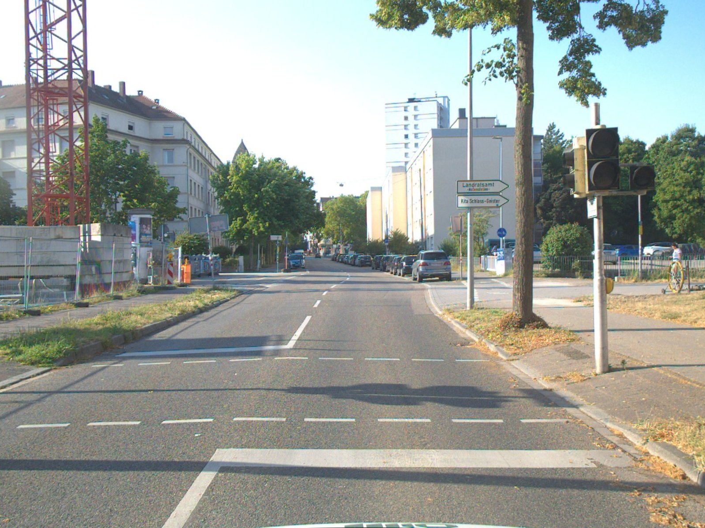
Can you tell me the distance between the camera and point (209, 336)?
14.5 meters

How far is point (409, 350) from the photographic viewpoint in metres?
11.9

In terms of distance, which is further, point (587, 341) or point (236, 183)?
point (236, 183)

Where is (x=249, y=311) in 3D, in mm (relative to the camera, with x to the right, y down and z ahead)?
(-2920, 1276, 20254)

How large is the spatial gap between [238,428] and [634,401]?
407cm

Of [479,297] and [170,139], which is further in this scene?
[170,139]

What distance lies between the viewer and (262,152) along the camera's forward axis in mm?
70416

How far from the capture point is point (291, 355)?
10956 mm

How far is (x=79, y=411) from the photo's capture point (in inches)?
296

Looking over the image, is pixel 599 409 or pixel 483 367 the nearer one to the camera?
pixel 599 409

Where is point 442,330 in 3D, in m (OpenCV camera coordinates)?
(1.86, 1.31, 14.77)

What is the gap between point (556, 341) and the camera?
1154 cm

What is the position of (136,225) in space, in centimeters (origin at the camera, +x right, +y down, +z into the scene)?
(-1247, -213, 4130)

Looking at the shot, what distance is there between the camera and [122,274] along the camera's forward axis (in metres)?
33.2

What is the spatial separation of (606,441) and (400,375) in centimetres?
362

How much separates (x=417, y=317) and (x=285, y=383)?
29.7 feet

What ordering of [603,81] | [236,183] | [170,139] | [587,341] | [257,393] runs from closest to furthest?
1. [257,393]
2. [587,341]
3. [603,81]
4. [236,183]
5. [170,139]

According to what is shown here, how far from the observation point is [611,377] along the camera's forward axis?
8511mm

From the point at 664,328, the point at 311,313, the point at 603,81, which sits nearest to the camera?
the point at 664,328

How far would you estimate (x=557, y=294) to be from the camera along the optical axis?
78.2 feet

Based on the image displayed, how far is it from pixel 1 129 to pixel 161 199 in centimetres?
3097

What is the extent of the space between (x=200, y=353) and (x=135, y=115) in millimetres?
70591

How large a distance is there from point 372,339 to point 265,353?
2.48 m
